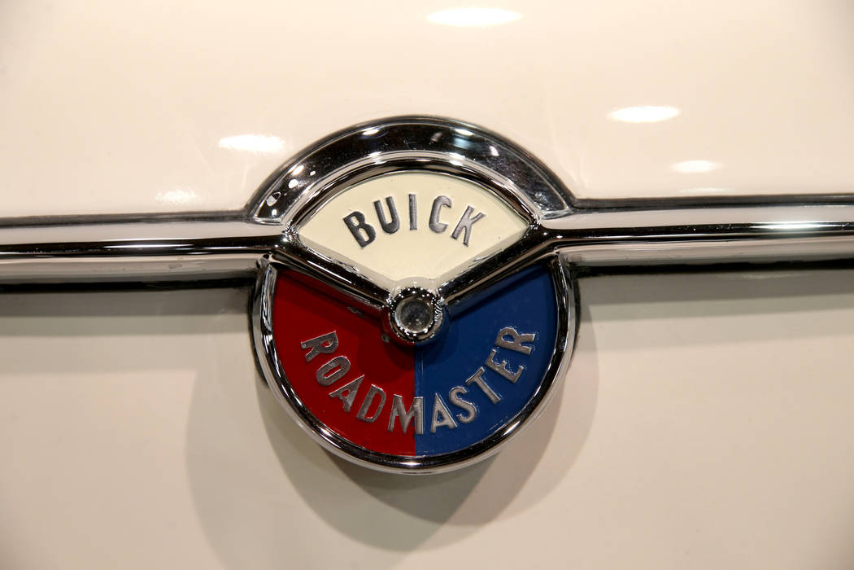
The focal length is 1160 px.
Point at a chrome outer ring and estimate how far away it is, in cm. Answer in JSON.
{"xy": [403, 461], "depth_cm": 36.9}
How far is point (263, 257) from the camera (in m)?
0.368
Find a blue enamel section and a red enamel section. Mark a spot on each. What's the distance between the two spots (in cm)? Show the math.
Blue enamel section: at (473, 355), depth: about 36.9 cm
Red enamel section: at (361, 355), depth: about 37.0 cm
Offset in the image plane: about 3.6 cm
Depth offset = 37.0 - 36.9 = 0.1 cm
Total distance = sqrt(offset in the image plane^2 + depth offset^2) = sqrt(3.6^2 + 0.1^2) = 3.6 cm
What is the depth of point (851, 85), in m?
0.381
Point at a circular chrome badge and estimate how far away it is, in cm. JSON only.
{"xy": [412, 292], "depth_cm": 35.9}
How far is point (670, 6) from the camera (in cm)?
38.0
